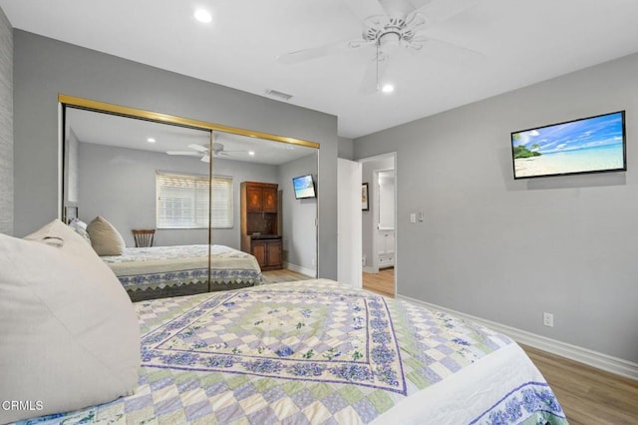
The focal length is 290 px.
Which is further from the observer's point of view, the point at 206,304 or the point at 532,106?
the point at 532,106

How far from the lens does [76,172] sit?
7.67 feet

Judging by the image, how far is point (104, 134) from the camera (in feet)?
8.06

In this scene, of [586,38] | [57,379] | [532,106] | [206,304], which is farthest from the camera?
[532,106]

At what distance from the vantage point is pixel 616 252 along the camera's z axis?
244 centimetres

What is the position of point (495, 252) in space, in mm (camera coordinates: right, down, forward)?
(1949, 445, 3201)

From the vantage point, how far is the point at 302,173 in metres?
3.56

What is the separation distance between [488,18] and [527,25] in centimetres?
31

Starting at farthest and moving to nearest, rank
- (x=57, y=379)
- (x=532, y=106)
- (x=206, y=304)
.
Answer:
(x=532, y=106), (x=206, y=304), (x=57, y=379)

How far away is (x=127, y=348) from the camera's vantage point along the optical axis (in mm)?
942

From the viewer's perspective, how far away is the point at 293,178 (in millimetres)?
3502

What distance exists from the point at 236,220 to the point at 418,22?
2335 millimetres

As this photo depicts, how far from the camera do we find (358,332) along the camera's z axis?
1.39 metres

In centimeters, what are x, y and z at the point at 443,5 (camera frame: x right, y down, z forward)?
(60, -101, 141)

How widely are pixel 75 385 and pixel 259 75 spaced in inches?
104

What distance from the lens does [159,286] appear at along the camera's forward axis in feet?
8.48

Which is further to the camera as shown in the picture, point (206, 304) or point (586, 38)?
point (586, 38)

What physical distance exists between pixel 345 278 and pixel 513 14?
140 inches

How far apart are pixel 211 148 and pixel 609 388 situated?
12.8ft

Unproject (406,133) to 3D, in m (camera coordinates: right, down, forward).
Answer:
(1.25, -1.14, 4.16)

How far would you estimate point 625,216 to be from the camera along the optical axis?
7.91ft

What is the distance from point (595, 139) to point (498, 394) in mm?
2468
